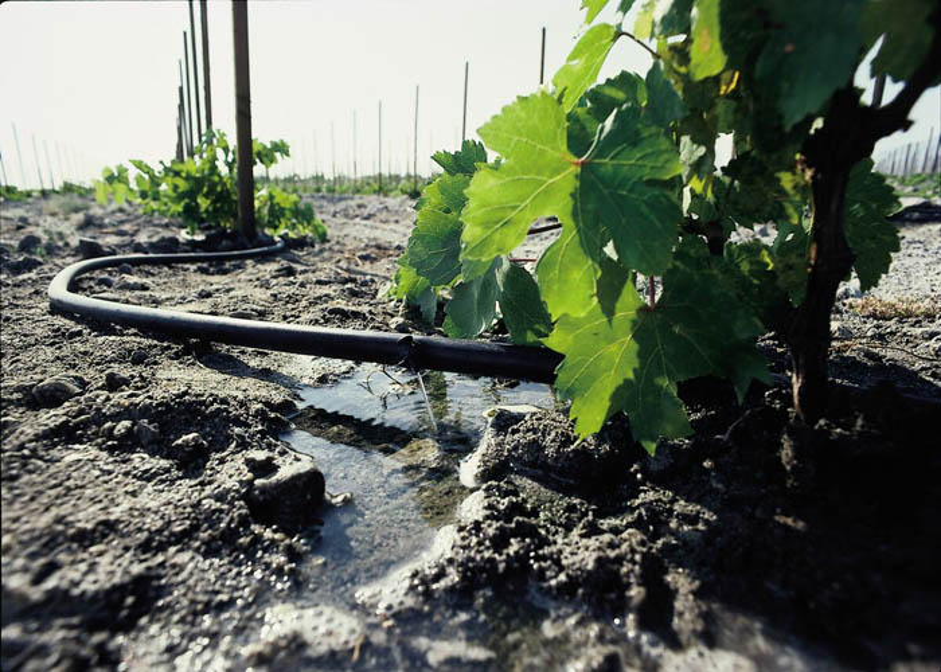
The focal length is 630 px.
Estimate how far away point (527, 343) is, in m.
0.461
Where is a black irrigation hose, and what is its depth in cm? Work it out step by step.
Location: (299, 335)
Edge pixels: (49, 286), (553, 375)
Size in the image = √((553 - 49)² + (375 - 286)²) = 512 px
Real size ≈ 41.5 cm
Depth = focal length × real size / size in the image = 630 × 41.5 / 512 = 51.1 cm
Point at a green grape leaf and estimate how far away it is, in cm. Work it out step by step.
Location: (655, 351)
Edge pixels: (563, 394), (746, 308)
Size in the image = √((746 - 563)² + (394 - 308)²) = 202 px
Real size ≈ 11.1 cm
Depth = focal length × real size / size in the image = 630 × 11.1 / 202 = 34.6 cm
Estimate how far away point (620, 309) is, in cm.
34.3
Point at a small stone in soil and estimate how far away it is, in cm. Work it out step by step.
Location: (288, 496)
Edge pixels: (252, 515), (323, 477)
Size in the image = √((323 - 252)² + (515 - 477)²) = 81 px
Real size ≈ 4.6 cm
Depth = focal length × real size / size in the image = 630 × 4.6 / 81 = 35.8 cm
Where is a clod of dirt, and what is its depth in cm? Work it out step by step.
Location: (543, 450)
Edge pixels: (479, 445), (635, 456)
Size in the image = √((635 - 479)² + (456 - 445)²) = 156 px
Real size ≈ 10.3 cm
Depth = focal length × real size / size in the image = 630 × 10.3 / 156 = 41.6 cm
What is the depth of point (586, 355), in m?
0.348
